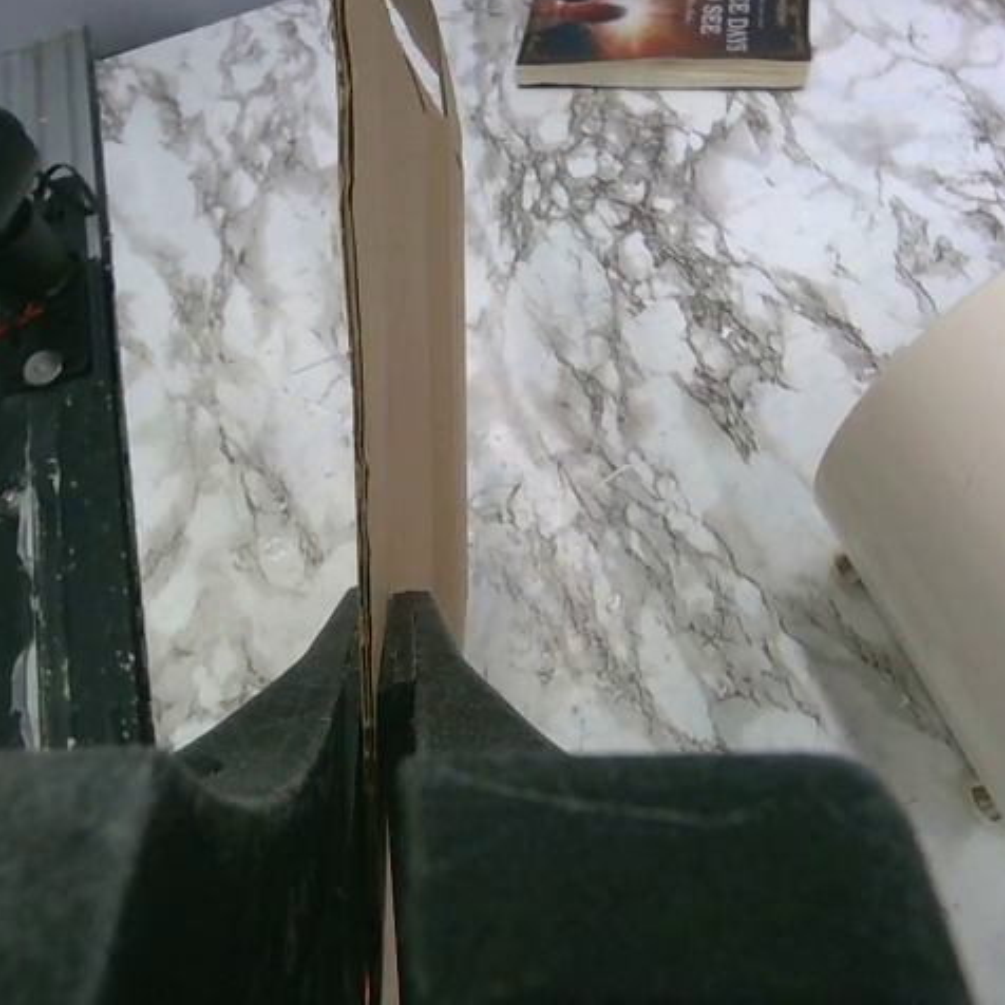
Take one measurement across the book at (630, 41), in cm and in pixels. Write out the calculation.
Real size ≈ 20.9 cm
Edge pixels: (522, 41), (809, 41)
Size in the image = 809 - 522 = 287 px
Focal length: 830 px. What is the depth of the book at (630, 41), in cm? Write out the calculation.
Distance = focal length · real size / size in the image = 830 · 20.9 / 287 = 60.4 cm
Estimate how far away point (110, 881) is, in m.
0.031
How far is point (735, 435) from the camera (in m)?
0.494
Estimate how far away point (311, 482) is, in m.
0.530
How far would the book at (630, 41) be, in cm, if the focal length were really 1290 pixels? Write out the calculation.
Distance = focal length · real size / size in the image = 1290 · 20.9 / 287 = 93.9 cm
